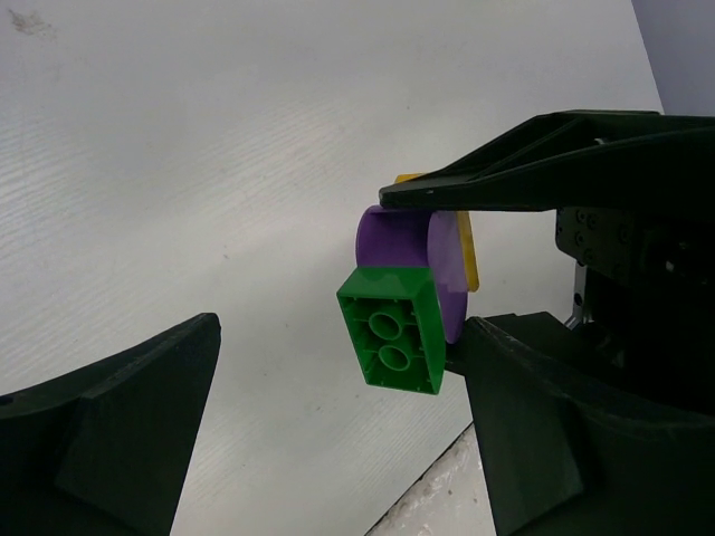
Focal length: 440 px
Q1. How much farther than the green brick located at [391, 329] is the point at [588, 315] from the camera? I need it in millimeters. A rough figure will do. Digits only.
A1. 31

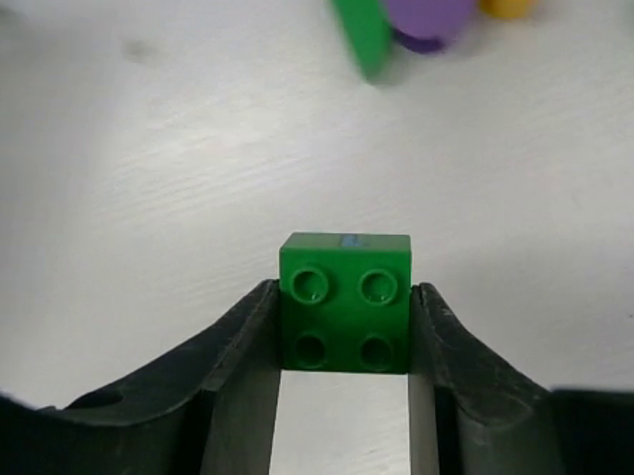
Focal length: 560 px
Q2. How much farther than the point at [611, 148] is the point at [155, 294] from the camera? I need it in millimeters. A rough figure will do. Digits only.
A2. 53

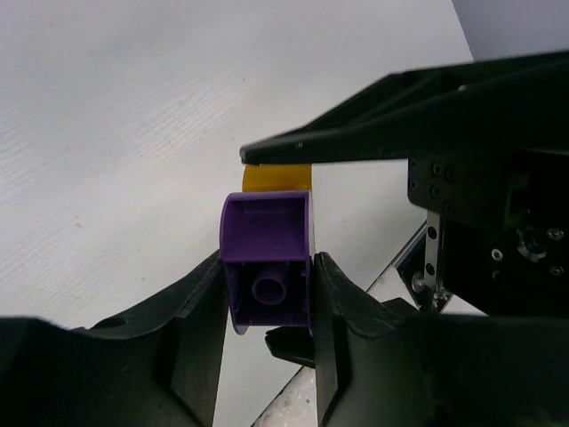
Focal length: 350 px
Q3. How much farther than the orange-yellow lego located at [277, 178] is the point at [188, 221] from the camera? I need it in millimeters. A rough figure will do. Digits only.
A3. 165

